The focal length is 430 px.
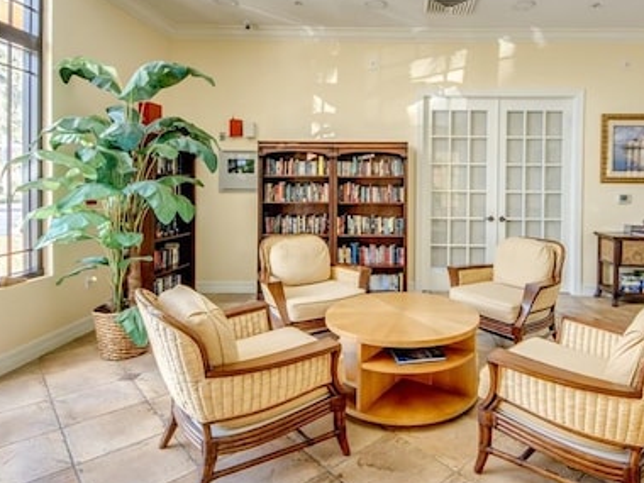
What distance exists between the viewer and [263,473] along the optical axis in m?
2.16

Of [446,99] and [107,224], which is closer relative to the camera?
[107,224]

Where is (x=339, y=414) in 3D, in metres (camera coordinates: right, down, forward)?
(0.12, 0.84, 2.19)

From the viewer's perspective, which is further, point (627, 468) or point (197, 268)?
point (197, 268)

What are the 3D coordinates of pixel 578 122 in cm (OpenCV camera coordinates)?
(306, -141, 457)

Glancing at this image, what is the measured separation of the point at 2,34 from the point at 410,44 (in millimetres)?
3660

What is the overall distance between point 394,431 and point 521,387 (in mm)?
838

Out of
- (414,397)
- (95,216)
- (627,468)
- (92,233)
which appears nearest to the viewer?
(627,468)

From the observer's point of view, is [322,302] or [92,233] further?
[92,233]

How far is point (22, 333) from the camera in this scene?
3.76 m

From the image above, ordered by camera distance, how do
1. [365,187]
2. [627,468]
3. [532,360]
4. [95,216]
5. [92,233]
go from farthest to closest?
1. [365,187]
2. [92,233]
3. [95,216]
4. [532,360]
5. [627,468]

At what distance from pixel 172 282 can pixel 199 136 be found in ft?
6.61

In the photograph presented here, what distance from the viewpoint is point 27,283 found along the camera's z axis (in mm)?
3778

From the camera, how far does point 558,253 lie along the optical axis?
3.29m

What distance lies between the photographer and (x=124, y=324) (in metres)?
3.51

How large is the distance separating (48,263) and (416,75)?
13.2 ft

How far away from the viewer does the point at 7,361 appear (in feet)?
11.8

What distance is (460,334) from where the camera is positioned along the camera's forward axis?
2.36 meters

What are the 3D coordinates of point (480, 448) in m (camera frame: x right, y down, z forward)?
(0.75, 0.95, 1.94)

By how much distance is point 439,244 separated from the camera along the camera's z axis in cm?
517

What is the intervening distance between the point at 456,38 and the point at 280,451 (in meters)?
4.64

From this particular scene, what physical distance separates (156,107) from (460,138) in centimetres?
321

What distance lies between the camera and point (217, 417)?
1965 mm
